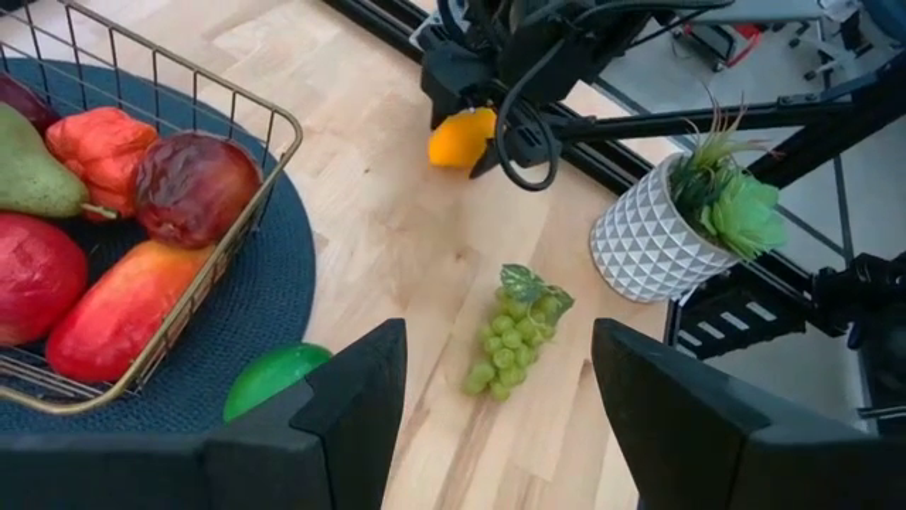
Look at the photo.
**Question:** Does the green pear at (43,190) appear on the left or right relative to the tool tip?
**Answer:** left

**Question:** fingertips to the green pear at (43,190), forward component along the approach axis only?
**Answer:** around 181 millimetres

